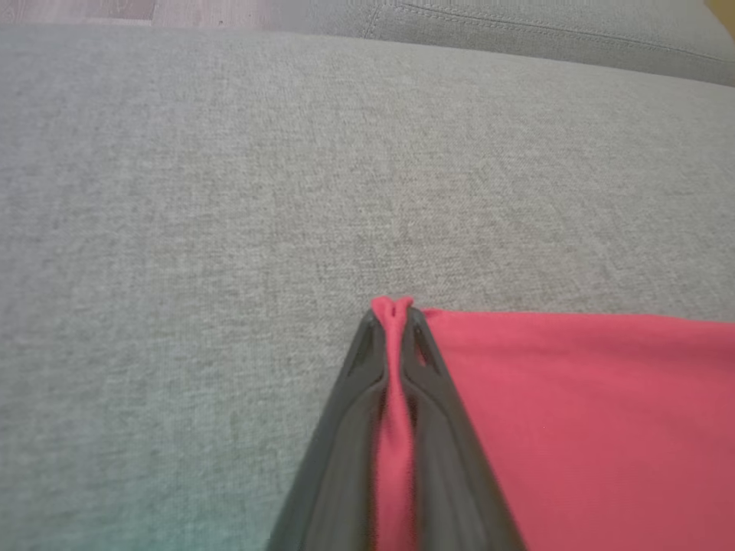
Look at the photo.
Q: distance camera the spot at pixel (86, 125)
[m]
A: The distance between the lens and the spot at pixel (86, 125) is 0.139 m.
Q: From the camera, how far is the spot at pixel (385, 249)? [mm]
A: The depth of the spot at pixel (385, 249) is 120 mm.
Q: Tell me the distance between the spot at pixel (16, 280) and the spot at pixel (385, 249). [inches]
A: The direct distance between the spot at pixel (16, 280) and the spot at pixel (385, 249) works out to 4.0 in.
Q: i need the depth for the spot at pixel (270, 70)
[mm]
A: The spot at pixel (270, 70) lies at roughly 175 mm from the camera.
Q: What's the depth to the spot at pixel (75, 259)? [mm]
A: Seen from the camera, the spot at pixel (75, 259) lies at a depth of 107 mm.
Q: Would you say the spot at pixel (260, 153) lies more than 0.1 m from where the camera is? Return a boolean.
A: true
